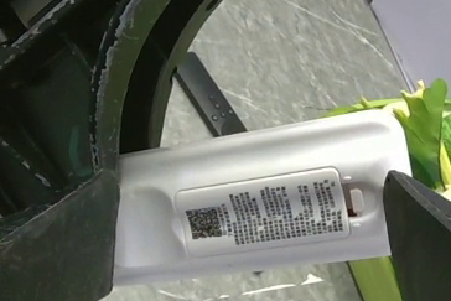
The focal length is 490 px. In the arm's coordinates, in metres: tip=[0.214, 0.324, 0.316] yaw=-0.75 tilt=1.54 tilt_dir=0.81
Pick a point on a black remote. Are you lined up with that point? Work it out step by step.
Black remote: at (211, 103)
Going straight down, the gripper lands at: (232, 201)
Gap right in the picture ~ 0.085 m (measured parallel to the ground, though from here the point appears left of the landing spot)
Gap up in the picture ~ 0.284 m
Picture right, in the arm's axes = (cos(yaw), sin(yaw)) = (cos(-0.75), sin(-0.75)) = (0.732, -0.682)
Picture up, in the arm's axes = (-sin(yaw), cos(yaw)) = (0.682, 0.732)
Move = gap right * picture right + gap up * picture up = 0.085 * (0.732, -0.682) + 0.284 * (0.682, 0.732) = (0.256, 0.150) m
New position = tip + move = (0.214, 0.324) + (0.256, 0.150) = (0.470, 0.474) m
Length of the move = sqrt(0.256**2 + 0.150**2) = 0.297 m
Lined up (within 0.02 m)? 0.297 >= 0.02, so no
